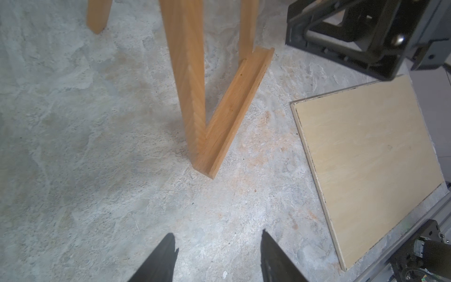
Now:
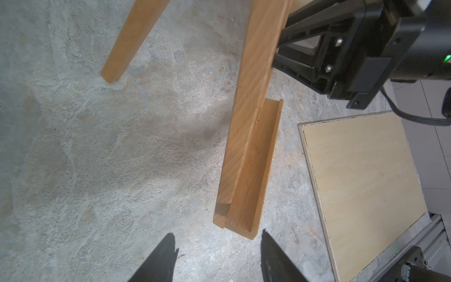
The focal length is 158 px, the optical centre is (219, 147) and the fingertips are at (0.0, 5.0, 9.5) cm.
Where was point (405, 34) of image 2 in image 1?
out of view
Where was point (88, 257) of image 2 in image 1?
[71, 262]
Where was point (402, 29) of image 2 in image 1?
out of view
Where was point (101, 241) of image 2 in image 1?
[82, 246]
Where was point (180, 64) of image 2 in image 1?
[151, 52]
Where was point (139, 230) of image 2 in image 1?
[122, 231]
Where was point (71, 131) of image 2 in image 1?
[38, 137]
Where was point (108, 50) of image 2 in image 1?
[68, 47]
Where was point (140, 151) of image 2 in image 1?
[115, 150]
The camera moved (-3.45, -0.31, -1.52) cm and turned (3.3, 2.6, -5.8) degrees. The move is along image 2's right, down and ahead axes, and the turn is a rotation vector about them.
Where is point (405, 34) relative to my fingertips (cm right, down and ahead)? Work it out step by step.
Match in image 1: out of view, so can't triangulate
Depth by eye: about 10.7 cm
Right of the camera: about 12.6 cm
Down from the camera: about -7.2 cm
Offset = (right, down, depth) - fingertips = (12.6, -7.2, 10.7) - (0.0, 5.0, 9.5) = (12.6, -12.2, 1.2) cm
Would closing now pinch that exact spot? no
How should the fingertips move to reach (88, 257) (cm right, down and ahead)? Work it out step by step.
Match in image 1: (71, 262)
Lens distortion: small
Without the rotation = (71, 262) rotated by (-3.3, -2.6, 5.8) degrees = (37, 265)
Disparity in x = 37 - 88 = -51 px
Pixels from centre = 37 - 219 = -182 px
Depth = (focal length * move right - pixels from centre * move ahead) / disparity = (158 * (-3.45) - (-182) * (-1.52)) / (-51) = (-545.1 - 276.64) / (-51) = -821.74 / (-51) = 16.1 cm
Right of the camera: about -13.4 cm
Down from the camera: about 10.5 cm
Offset = (right, down, depth) - fingertips = (-13.4, 10.5, 16.1) - (0.0, 5.0, 9.5) = (-13.4, 5.5, 6.6) cm
Would closing now pinch that exact spot? no
